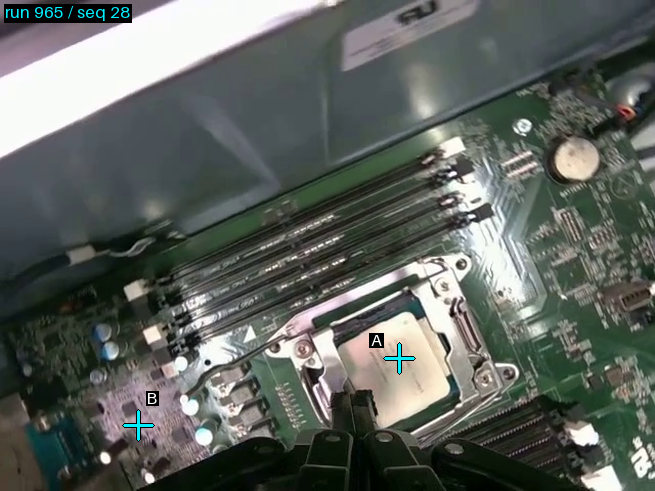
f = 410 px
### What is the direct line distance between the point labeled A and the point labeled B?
12.6 cm

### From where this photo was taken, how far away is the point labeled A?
18.0 cm

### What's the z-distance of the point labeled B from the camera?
19.0 cm

